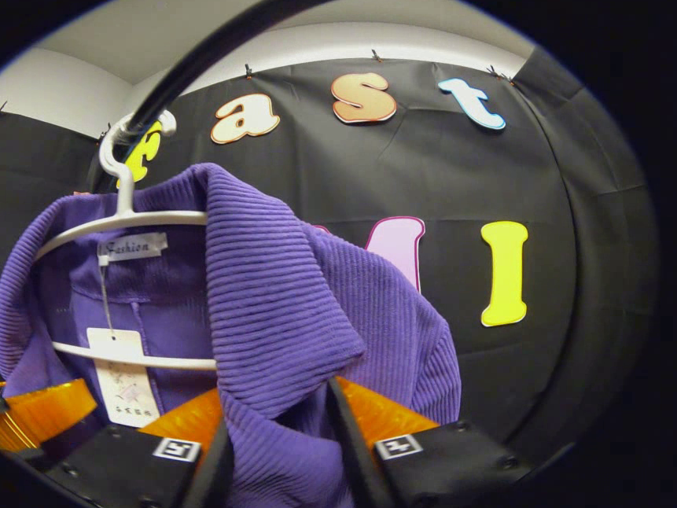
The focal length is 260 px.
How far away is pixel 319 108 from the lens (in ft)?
2.100

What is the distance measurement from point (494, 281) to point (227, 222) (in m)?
0.605

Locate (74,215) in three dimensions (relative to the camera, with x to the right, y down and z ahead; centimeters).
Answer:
(-16.9, -3.3, 9.4)

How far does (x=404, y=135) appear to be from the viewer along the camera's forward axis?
612mm

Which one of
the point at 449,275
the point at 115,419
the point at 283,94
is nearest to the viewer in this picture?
the point at 115,419

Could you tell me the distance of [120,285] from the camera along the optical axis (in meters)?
0.109

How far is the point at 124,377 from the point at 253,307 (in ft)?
0.397

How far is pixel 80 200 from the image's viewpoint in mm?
96

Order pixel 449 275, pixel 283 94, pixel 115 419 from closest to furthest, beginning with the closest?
pixel 115 419 → pixel 449 275 → pixel 283 94

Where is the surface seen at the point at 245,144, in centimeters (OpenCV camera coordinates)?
(-24.9, -36.5, 63.0)

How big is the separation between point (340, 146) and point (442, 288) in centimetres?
46.6

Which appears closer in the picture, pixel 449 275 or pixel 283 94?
pixel 449 275

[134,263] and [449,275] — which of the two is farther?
[449,275]

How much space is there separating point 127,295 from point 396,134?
2.316 feet

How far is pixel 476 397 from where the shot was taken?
18.86 inches

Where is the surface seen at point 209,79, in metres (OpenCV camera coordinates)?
(-0.486, -0.876, 0.730)

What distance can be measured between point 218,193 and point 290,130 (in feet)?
2.131

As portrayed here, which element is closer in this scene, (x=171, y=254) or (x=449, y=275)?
(x=171, y=254)

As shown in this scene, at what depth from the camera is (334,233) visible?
22.36 inches

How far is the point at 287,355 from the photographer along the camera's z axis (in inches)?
3.57

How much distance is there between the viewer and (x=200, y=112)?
0.675m

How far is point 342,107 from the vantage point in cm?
63.6
